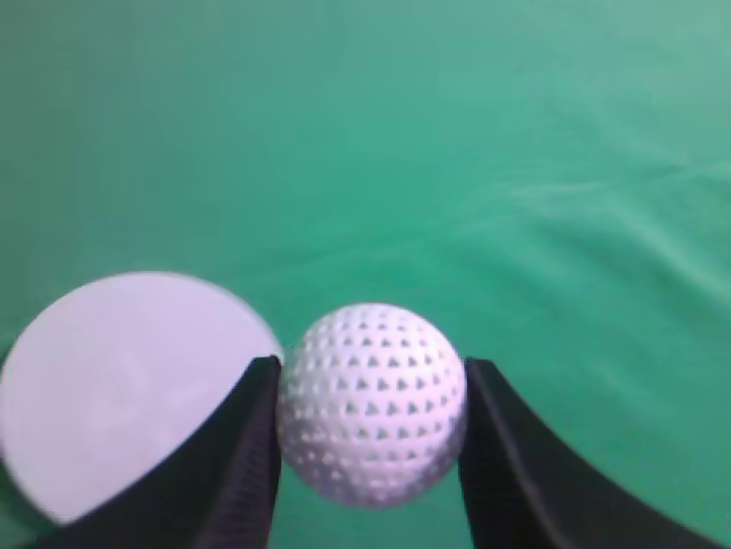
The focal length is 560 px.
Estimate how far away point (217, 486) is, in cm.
7.2
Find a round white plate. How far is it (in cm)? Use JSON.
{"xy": [107, 389], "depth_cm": 24.5}
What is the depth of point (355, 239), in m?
0.26
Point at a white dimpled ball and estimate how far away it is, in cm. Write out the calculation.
Position in the image: (371, 404)
Edge pixels: (369, 507), (375, 304)
Apparent span = sqrt((375 - 369)^2 + (507 - 304)^2) = 203 px
Real span ≈ 3.7 cm
Distance = focal length * real span / apparent span = 560 * 3.7 / 203 = 10.2 cm
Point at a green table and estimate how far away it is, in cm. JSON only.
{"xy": [457, 172], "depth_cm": 26.8}
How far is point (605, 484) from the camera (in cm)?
7.5
